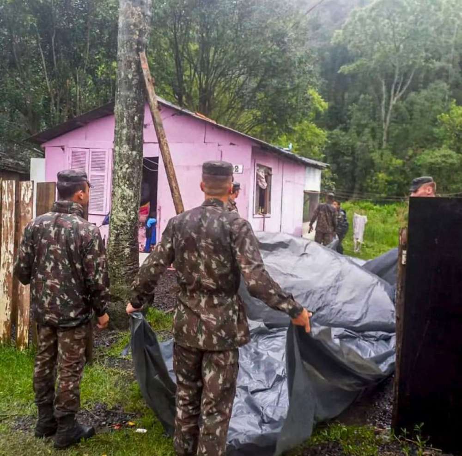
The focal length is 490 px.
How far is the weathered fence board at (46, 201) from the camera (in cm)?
441.4
